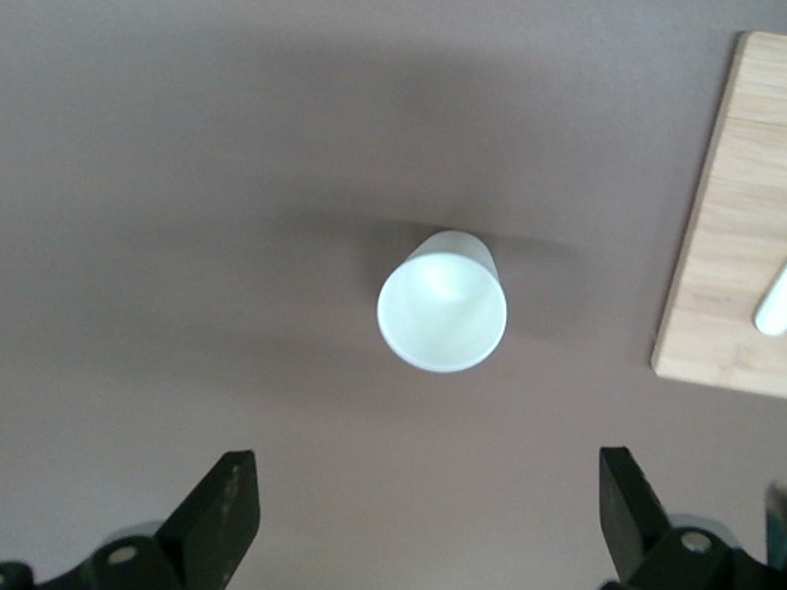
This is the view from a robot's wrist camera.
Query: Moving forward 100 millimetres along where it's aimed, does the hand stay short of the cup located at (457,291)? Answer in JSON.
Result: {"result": true}
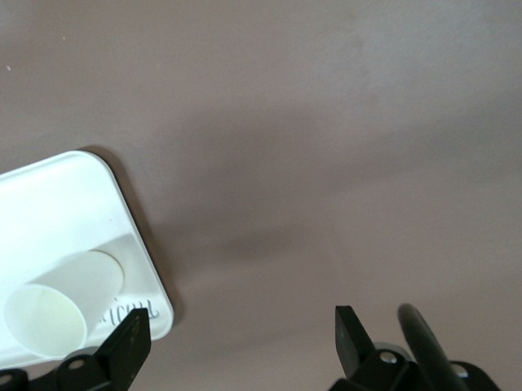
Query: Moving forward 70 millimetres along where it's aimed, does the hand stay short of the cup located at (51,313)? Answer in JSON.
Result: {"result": true}
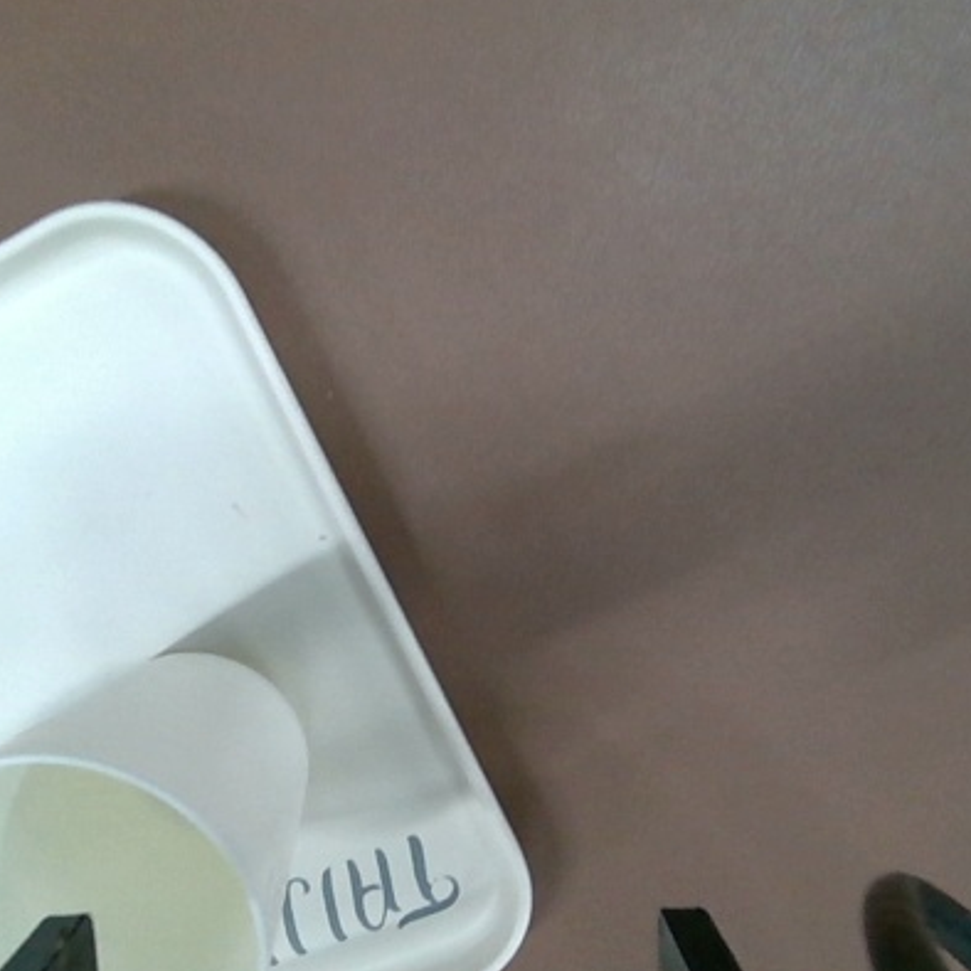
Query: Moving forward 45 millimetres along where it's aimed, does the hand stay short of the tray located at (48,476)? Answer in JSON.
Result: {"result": true}
